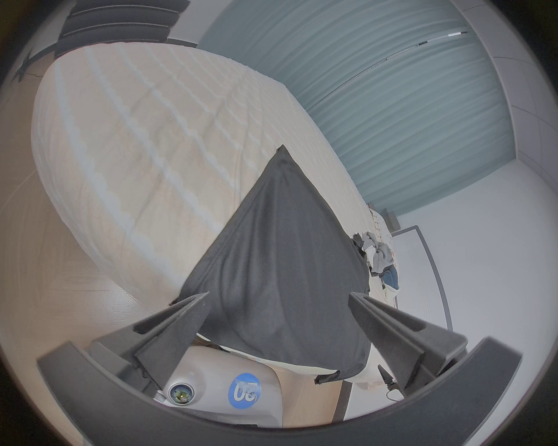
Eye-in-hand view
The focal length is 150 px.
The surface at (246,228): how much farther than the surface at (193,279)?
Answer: 7.1 centimeters
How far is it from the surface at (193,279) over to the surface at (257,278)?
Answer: 8.6 centimeters
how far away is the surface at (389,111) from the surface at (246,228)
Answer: 180.6 centimeters
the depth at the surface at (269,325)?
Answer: 18.5 centimeters
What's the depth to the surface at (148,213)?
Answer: 12.6 centimeters
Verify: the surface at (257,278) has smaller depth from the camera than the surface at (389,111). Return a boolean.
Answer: True
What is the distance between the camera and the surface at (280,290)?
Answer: 21.9 centimeters
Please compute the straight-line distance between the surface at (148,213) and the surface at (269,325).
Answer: 20.4 centimeters
